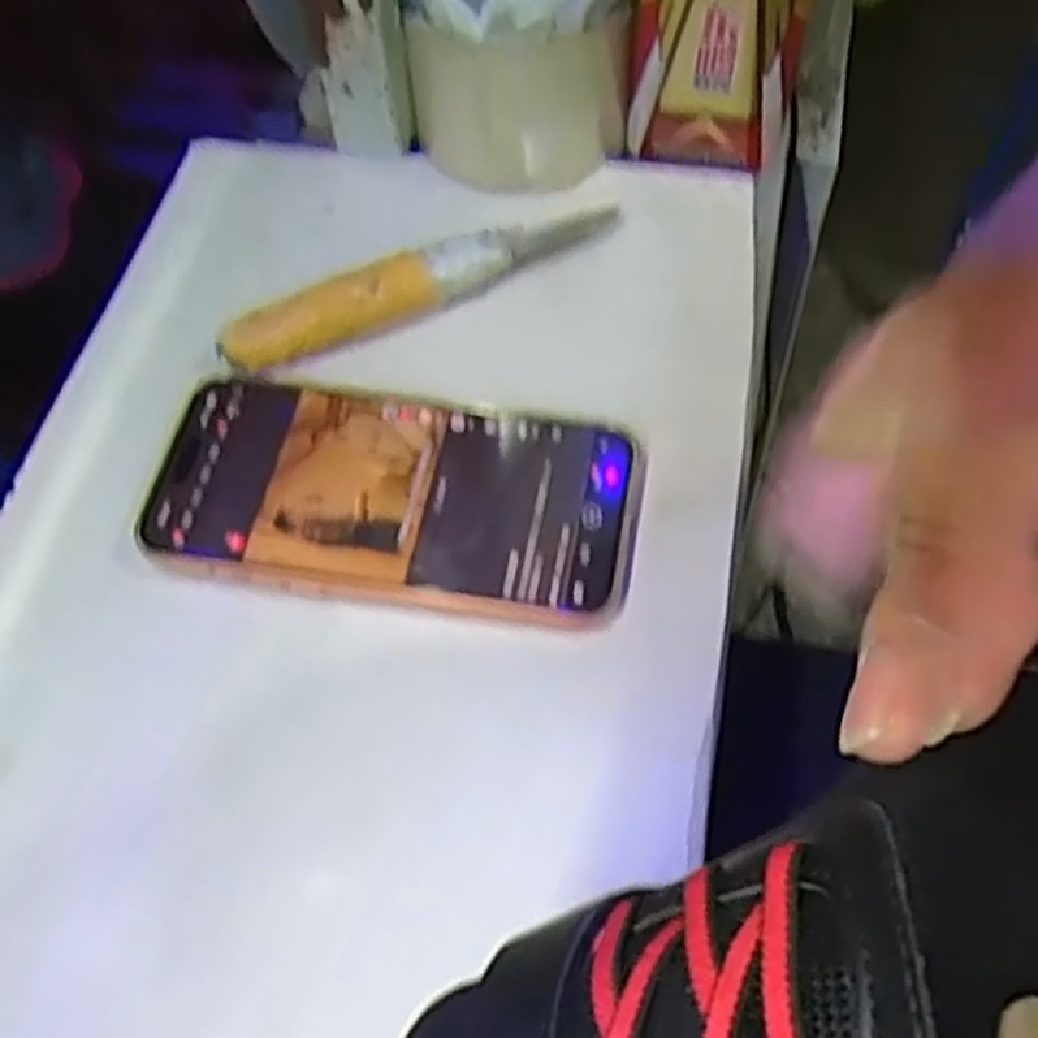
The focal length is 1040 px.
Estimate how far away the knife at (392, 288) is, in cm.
40.8
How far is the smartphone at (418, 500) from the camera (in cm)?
36.1
